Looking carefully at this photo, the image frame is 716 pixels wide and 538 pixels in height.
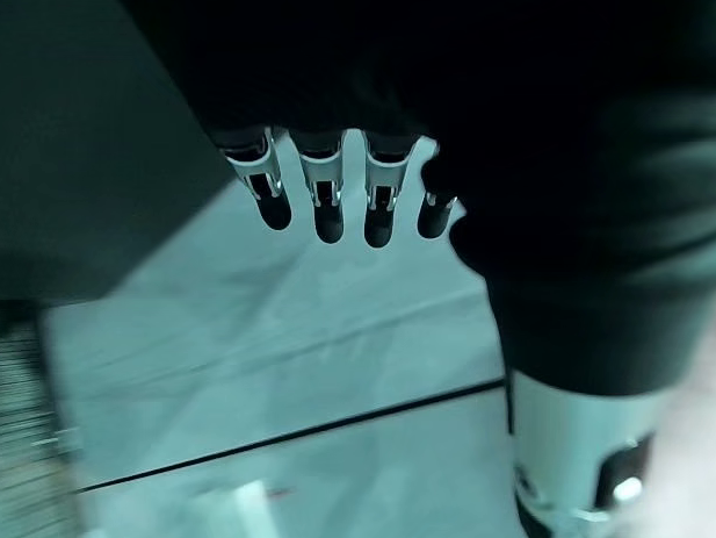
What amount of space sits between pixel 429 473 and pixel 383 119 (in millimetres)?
250

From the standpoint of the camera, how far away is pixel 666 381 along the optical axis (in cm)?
7.2

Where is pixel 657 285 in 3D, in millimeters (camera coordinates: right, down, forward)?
(50, 3, 60)

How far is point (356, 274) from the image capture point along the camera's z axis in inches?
11.49

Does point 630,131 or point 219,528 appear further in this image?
point 219,528

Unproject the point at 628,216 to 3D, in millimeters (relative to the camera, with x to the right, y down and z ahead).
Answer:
(41, -8, 56)

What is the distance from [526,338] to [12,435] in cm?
69.6

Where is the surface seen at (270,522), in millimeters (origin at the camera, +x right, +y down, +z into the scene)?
(-83, 242, 337)

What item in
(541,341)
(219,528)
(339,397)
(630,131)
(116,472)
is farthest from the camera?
(116,472)

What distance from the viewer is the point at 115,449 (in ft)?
1.715

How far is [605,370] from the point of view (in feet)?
0.237

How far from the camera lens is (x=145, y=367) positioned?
1.583 feet

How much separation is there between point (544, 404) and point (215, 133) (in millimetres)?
104

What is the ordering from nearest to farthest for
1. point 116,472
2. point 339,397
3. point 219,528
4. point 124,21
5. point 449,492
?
point 124,21 < point 449,492 < point 339,397 < point 219,528 < point 116,472

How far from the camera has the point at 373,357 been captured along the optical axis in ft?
0.918

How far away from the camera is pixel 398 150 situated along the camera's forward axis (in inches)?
4.62

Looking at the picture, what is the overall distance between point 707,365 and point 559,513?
5.79 inches

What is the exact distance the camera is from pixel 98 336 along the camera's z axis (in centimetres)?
56.4

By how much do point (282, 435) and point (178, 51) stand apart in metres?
0.331

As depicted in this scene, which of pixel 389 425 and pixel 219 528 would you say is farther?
pixel 219 528

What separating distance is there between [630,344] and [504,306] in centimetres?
2.3

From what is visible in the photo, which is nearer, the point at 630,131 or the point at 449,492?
the point at 630,131

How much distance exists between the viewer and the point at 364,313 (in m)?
0.285
